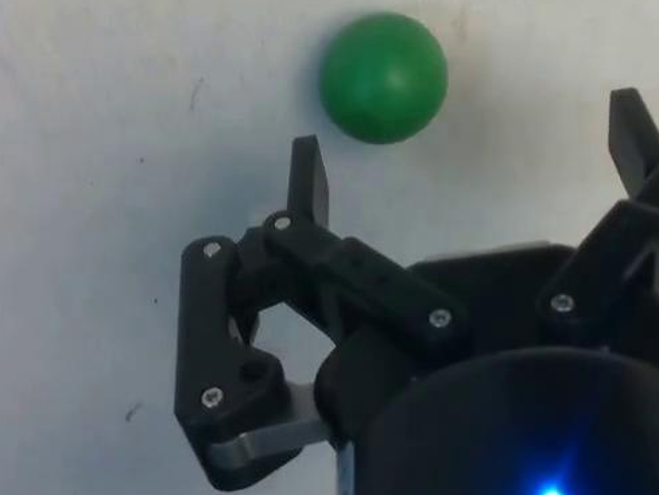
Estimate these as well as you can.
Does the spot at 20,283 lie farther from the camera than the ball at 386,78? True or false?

true

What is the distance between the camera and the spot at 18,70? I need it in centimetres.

The spot at 18,70 has a depth from the camera of 29.2 centimetres.

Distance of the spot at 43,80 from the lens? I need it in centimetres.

From the viewpoint of this photo, the spot at 43,80 is 29.4 centimetres away.

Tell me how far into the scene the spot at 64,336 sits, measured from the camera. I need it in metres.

The distance from the camera to the spot at 64,336 is 0.368 metres.

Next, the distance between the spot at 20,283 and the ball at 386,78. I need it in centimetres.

The Euclidean distance from the spot at 20,283 to the ball at 386,78 measures 18.5 centimetres.

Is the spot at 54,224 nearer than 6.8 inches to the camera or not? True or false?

false

